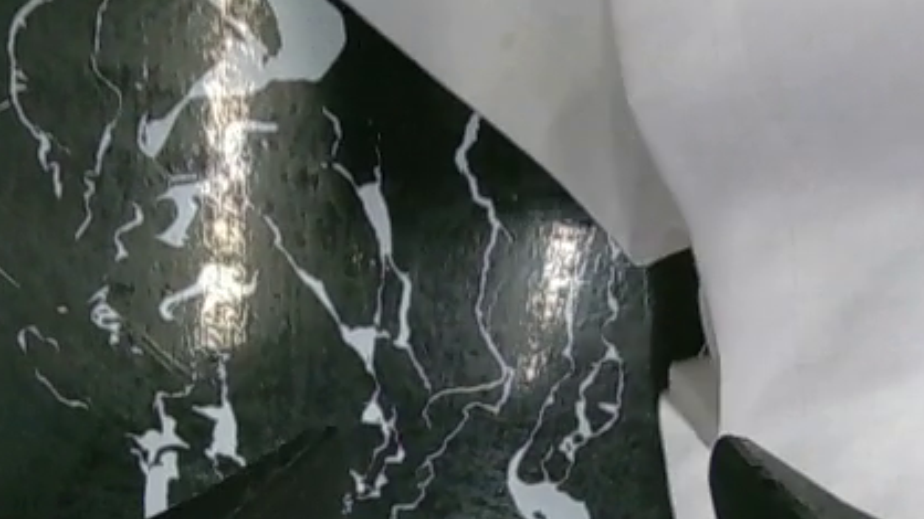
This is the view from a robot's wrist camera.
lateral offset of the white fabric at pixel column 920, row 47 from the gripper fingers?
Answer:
I'd say 8.2 centimeters right.
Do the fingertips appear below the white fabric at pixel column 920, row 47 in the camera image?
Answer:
Yes.
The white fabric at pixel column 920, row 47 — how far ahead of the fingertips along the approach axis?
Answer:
About 8.4 centimeters along the axis.
